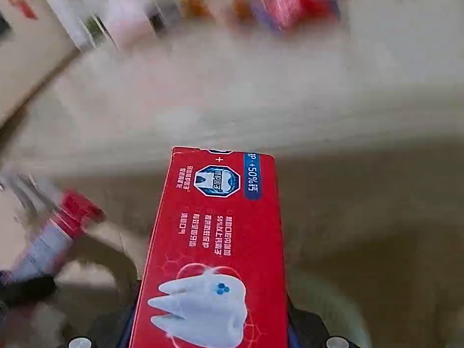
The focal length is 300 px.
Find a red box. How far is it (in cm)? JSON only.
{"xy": [208, 343], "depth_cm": 8.4}
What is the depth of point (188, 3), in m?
0.37
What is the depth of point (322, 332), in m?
0.09
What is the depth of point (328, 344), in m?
0.08
